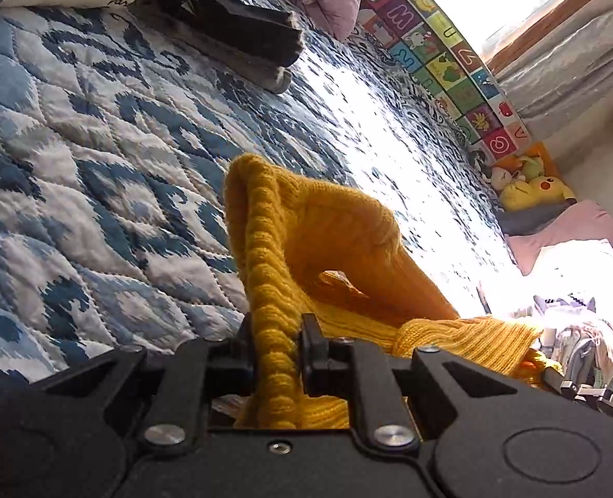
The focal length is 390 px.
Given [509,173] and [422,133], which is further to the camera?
[509,173]

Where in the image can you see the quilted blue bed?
(19,157)

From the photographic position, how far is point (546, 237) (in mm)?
1460

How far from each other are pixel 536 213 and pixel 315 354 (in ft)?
6.218

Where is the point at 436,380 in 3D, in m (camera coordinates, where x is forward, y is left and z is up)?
(0.080, -0.029, -0.030)

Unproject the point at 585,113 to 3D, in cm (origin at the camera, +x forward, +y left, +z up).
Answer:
(162.2, -155.7, 71.1)

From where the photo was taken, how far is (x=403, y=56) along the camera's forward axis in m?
1.646

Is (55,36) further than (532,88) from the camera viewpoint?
No

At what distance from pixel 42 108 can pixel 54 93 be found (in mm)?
20

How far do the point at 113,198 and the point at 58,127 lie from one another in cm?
6.4

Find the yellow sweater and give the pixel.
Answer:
(320, 230)

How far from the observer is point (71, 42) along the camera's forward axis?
0.238 metres

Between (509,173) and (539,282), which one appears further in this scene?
(509,173)

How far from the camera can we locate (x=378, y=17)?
1.528 m

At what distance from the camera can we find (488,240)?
1215mm

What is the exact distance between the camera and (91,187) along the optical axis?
0.206 metres

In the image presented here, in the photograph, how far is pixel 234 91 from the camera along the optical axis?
0.408 meters

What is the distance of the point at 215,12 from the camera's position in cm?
37.4

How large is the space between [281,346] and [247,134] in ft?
0.983
